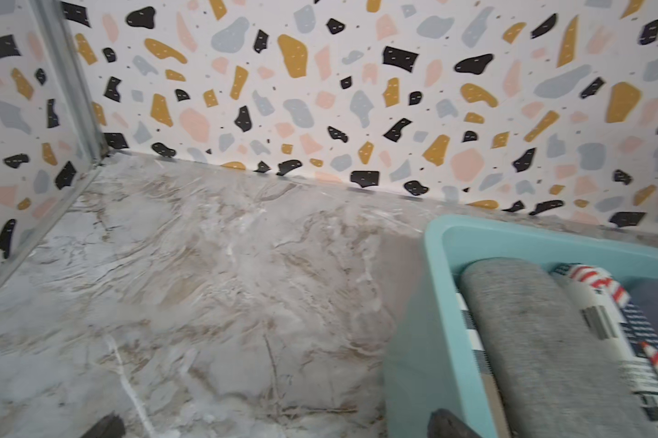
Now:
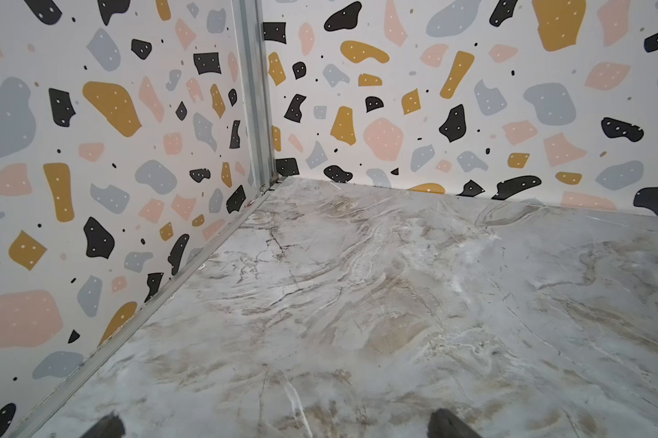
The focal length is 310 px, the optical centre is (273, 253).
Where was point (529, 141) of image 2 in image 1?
[291, 136]
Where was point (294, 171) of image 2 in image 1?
[124, 145]
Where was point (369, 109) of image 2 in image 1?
[179, 99]
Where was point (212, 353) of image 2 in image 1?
[47, 324]
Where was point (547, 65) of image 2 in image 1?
[293, 87]
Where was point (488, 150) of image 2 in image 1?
[268, 140]
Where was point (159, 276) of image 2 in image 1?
out of view
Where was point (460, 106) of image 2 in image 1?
[245, 107]
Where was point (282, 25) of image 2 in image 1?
[83, 9]
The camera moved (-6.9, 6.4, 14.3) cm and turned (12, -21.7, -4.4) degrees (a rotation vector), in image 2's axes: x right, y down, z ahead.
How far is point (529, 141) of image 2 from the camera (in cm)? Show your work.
Match in image 1: (291, 136)
Lens distortion: small, but non-square pixels can throw off triangulation
Estimated depth ≈ 39.2 cm
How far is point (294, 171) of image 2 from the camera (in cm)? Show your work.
Match in image 1: (124, 145)
Lens distortion: small, but non-square pixels can throw off triangulation
Estimated depth ≈ 55.2 cm
